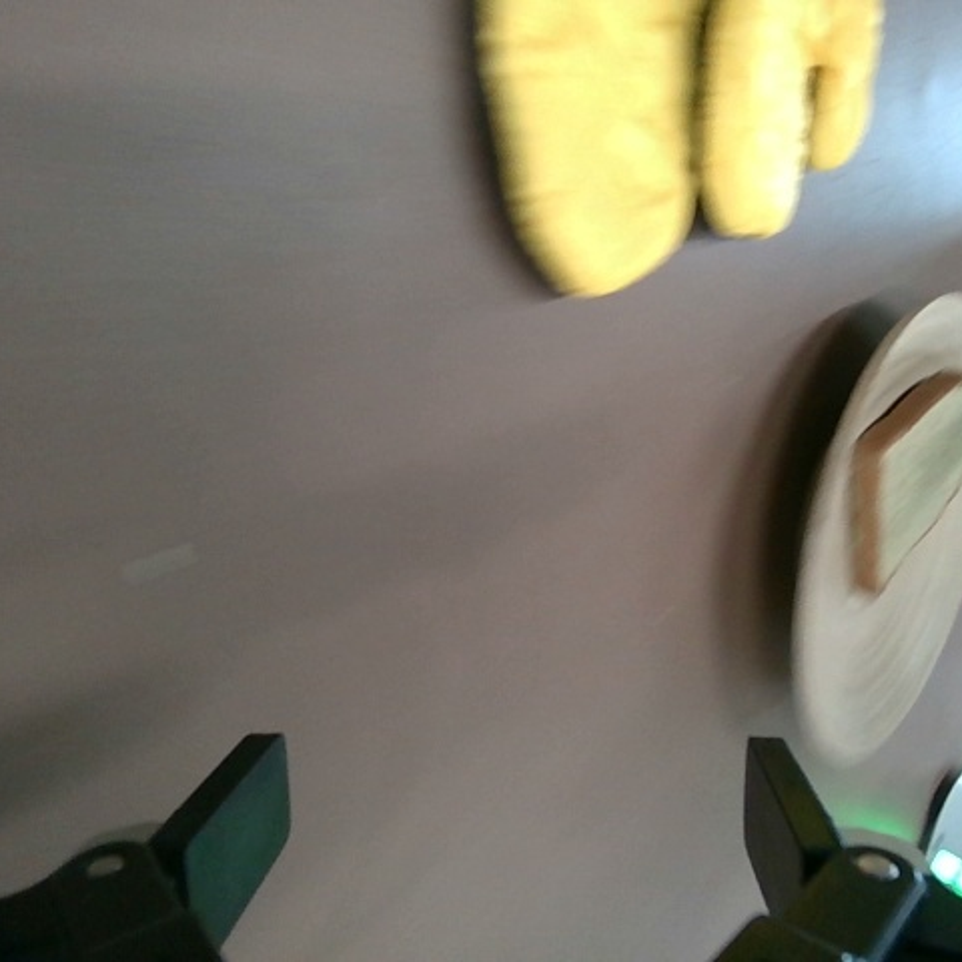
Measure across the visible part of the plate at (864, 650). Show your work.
True size ≈ 29.1 cm
Edges: (835, 760), (951, 295)
Size in pixels = √((951 - 835)² + (760 - 295)²) = 479 px
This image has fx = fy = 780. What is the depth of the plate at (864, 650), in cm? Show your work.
Depth = focal length × true size / size in pixels = 780 × 29.1 / 479 = 47.4 cm
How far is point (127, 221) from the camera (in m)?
0.173
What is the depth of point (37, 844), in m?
0.186
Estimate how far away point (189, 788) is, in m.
0.212
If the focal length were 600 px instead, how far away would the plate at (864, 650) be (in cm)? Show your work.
Depth = focal length × true size / size in pixels = 600 × 29.1 / 479 = 36.5 cm
